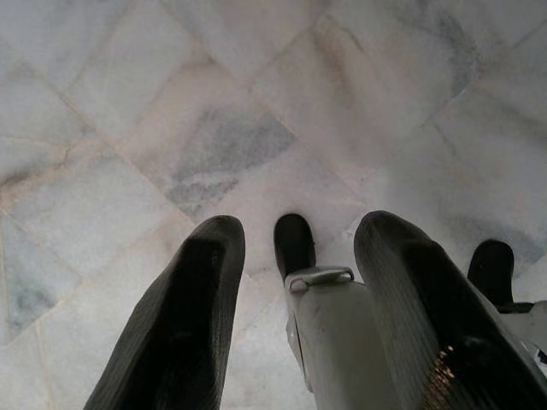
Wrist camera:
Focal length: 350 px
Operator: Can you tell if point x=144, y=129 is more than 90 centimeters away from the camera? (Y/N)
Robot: N
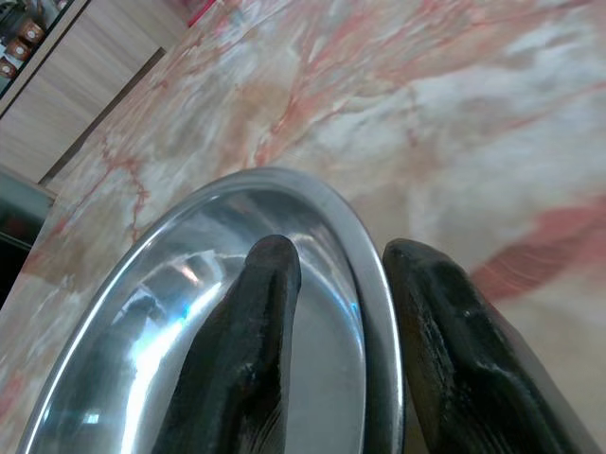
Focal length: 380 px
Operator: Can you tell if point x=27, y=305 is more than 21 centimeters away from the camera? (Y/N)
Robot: Y
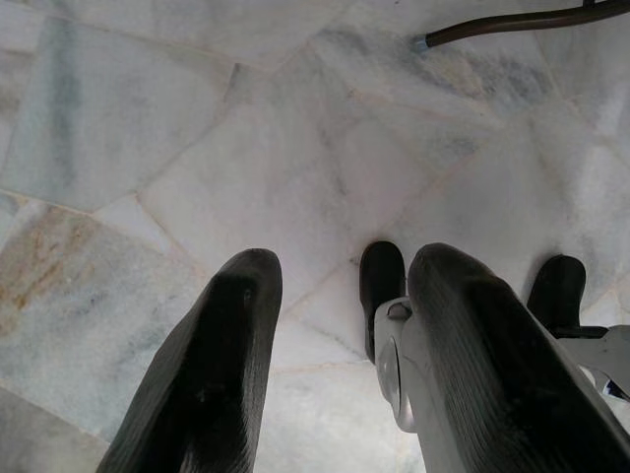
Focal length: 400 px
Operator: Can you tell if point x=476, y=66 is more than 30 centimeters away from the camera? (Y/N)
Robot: Y
